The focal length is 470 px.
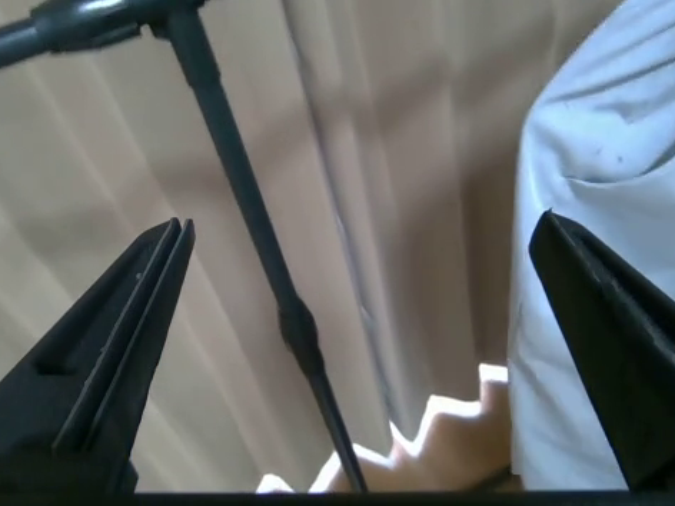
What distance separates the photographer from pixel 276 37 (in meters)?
0.53

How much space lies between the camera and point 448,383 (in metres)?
1.17

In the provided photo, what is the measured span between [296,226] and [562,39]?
0.49m

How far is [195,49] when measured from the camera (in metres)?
0.26

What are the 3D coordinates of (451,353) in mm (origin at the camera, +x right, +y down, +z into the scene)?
(255, 231, 1080)

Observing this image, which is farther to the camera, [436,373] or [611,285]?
[436,373]

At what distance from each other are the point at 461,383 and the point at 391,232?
591 mm

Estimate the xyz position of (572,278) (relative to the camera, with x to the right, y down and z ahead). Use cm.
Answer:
(6.5, 0.7, 13.2)

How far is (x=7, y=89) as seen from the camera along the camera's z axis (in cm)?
46.6

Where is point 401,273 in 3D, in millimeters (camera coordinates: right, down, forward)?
(107, 36, 825)

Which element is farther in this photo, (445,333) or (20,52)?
(445,333)

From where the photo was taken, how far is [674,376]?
0.10 m

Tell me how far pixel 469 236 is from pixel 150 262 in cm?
81.8

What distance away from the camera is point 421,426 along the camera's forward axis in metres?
1.17

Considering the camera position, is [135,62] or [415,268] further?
[415,268]

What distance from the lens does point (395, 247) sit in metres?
0.79

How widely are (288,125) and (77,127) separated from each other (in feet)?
0.80

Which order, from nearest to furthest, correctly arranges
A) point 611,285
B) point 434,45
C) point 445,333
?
1. point 611,285
2. point 434,45
3. point 445,333

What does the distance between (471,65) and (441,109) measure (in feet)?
0.27

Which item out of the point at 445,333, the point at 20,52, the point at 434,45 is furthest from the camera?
the point at 445,333

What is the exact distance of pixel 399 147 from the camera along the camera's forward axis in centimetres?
70.3

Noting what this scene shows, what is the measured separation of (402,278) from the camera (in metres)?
0.83

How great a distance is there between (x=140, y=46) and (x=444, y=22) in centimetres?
37.6
